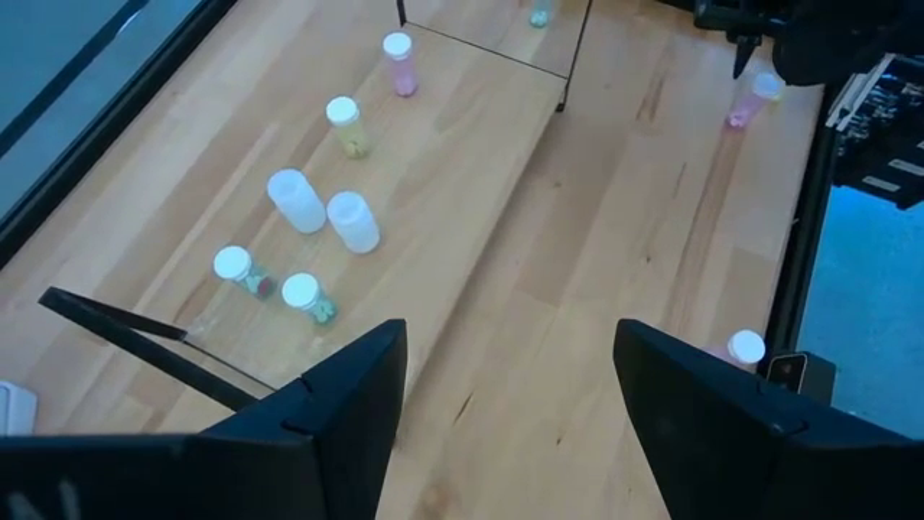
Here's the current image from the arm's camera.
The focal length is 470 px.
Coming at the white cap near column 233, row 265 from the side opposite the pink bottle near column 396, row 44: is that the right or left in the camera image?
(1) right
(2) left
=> (2) left
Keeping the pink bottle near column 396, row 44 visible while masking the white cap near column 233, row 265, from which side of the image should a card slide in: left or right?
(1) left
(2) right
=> (1) left
